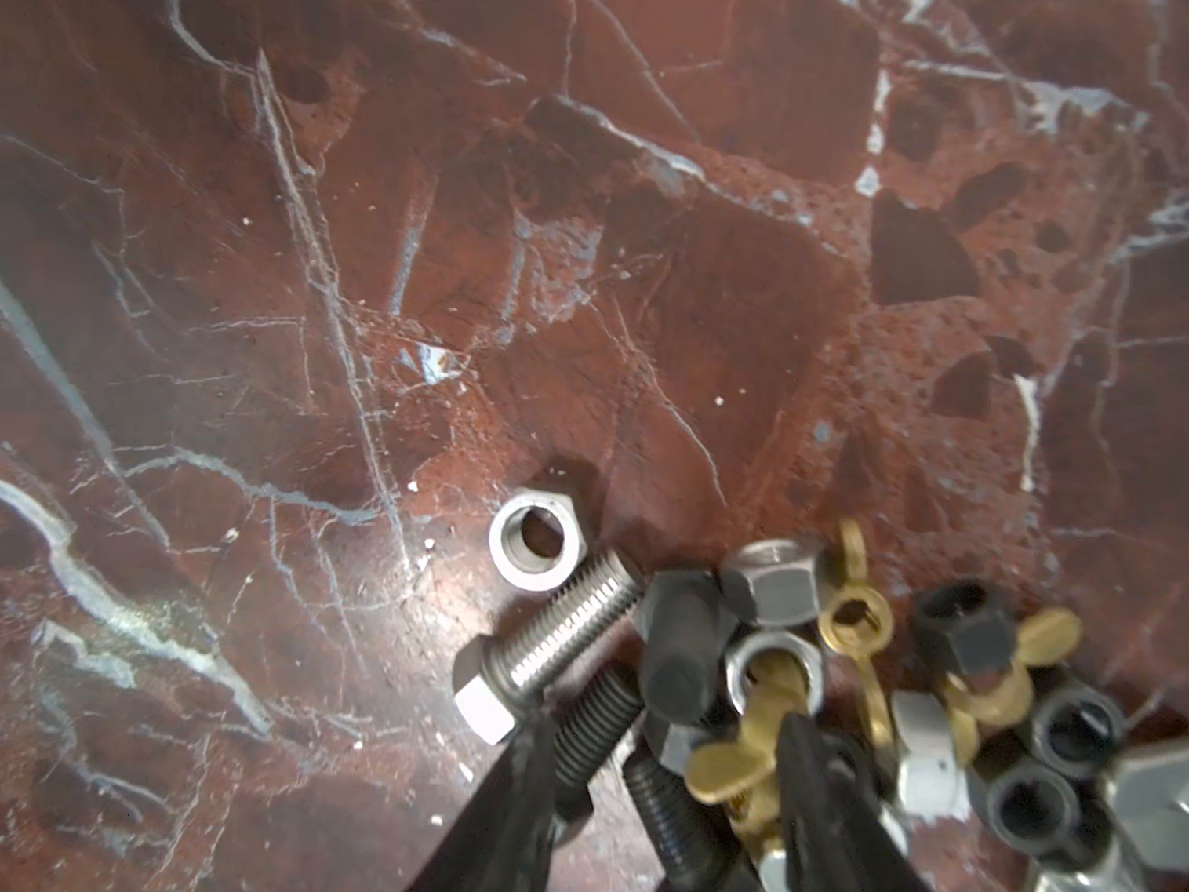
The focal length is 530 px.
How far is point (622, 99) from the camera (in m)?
0.14
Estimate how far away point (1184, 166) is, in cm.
12.4
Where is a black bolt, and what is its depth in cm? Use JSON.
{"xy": [696, 853], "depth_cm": 13.1}
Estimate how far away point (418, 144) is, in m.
0.14
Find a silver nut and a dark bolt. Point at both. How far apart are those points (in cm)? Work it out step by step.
Silver nut: pixel (775, 576), depth ≈ 11.7 cm
Dark bolt: pixel (686, 624), depth ≈ 11.6 cm
Difference across the image ≈ 2.2 cm
Depth difference = 11.7 - 11.6 = 0.1 cm
Total distance = √(difference across the image² + depth difference²) = √(2.2² + 0.1²) = 2.2 cm
